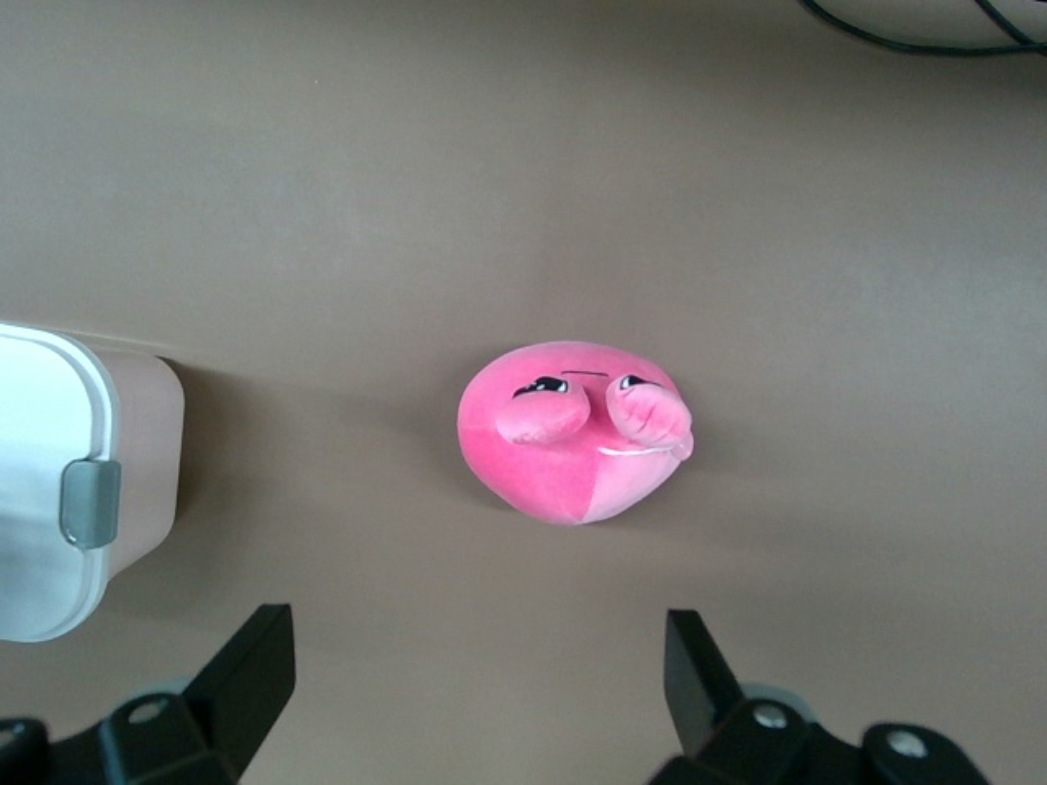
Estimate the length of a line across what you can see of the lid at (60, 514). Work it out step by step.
Physical size ≈ 22.1 cm
Edges: (60, 336), (60, 633)
Apparent size = 633 − 336 = 297 px
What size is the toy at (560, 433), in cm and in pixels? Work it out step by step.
Physical size ≈ 16.6 cm
Edges: (484, 483), (660, 370)
Apparent size = √((660 − 484)² + (483 − 370)²) = 209 px
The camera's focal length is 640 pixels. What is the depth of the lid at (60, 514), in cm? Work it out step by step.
Depth = focal length × physical size / apparent size = 640 × 22.1 / 297 = 47.6 cm
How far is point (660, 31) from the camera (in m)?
0.550
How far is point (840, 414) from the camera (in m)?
0.575
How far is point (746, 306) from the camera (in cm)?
57.0
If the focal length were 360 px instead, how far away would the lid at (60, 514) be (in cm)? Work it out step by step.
Depth = focal length × physical size / apparent size = 360 × 22.1 / 297 = 26.8 cm
